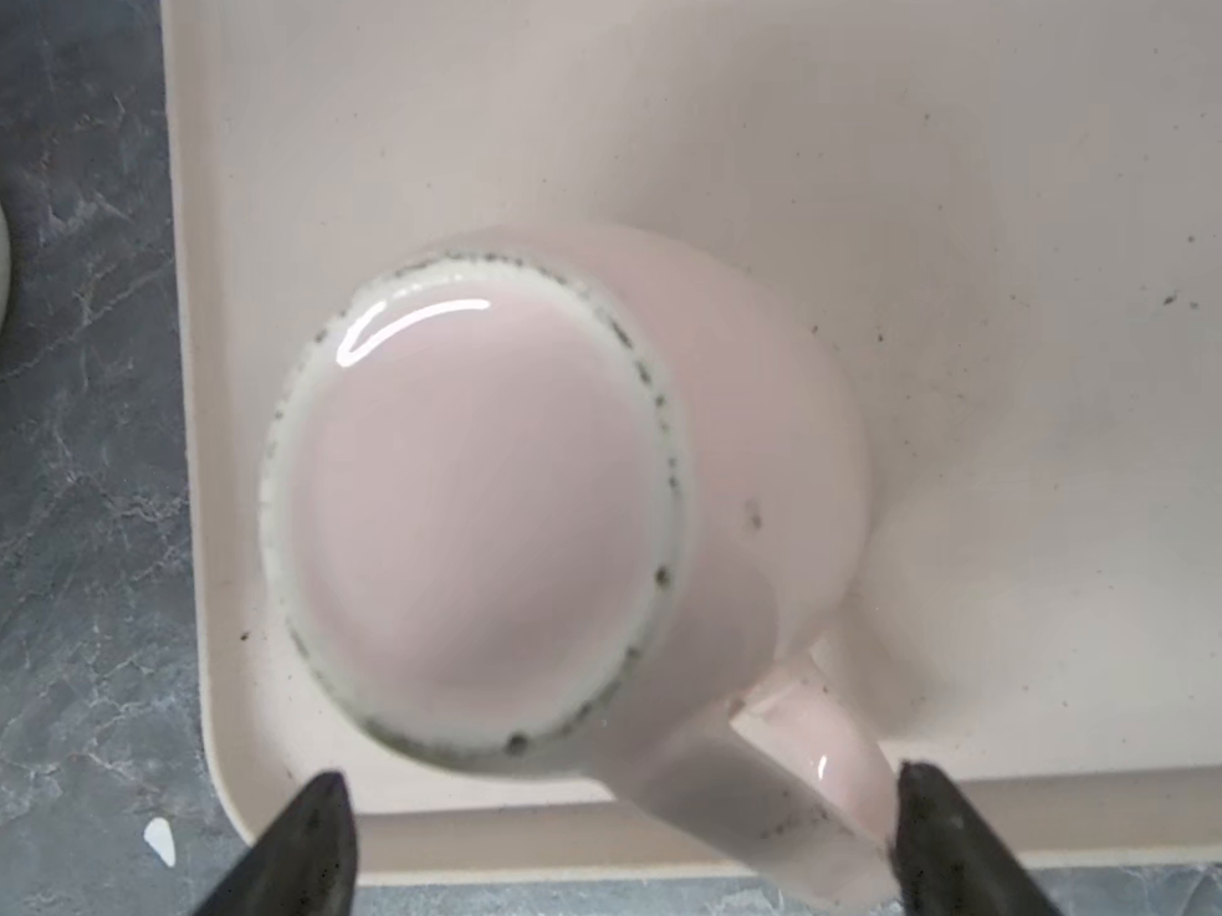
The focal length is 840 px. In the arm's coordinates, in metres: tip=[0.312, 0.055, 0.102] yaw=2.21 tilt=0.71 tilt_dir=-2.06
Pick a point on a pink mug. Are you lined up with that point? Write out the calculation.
Pink mug: at (482, 502)
Spot straight below the gripper: (758, 667)
Error right in the image: about -0.009 m
Error up in the image: about 0.034 m
Image right, in the arm's axes = (cos(yaw), sin(yaw)) = (cos(2.21), sin(2.21)) = (-0.597, 0.803)
Image up, in the arm's axes = (-sin(yaw), cos(yaw)) = (-0.803, -0.597)
Move = error right * image right + error up * image up = -0.009 * (-0.597, 0.803) + 0.034 * (-0.803, -0.597) = (-0.022, -0.028) m
New position = tip + move = (0.312, 0.055) + (-0.022, -0.028) = (0.290, 0.027) m
Length of the move = sqrt((-0.022)^2 + (-0.028)^2) = 0.036 m
Lined up (within 0.02 m)? 0.036 >= 0.02, so no
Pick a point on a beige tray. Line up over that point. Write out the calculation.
Beige tray: at (1208, 142)
Spot straight below the gripper: (758, 667)
Error right in the image: about 0.090 m
Error up in the image: about 0.096 m
Image right, in the arm's axes = (cos(yaw), sin(yaw)) = (cos(2.21), sin(2.21)) = (-0.597, 0.803)
Image up, in the arm's axes = (-sin(yaw), cos(yaw)) = (-0.803, -0.597)
Move = error right * image right + error up * image up = 0.090 * (-0.597, 0.803) + 0.096 * (-0.803, -0.597) = (-0.131, 0.015) m
New position = tip + move = (0.312, 0.055) + (-0.131, 0.015) = (0.181, 0.070) m
Length of the move = sqrt((-0.131)^2 + 0.015^2) = 0.132 m
Lined up already (within 0.02 m)? 0.132 >= 0.02, so no
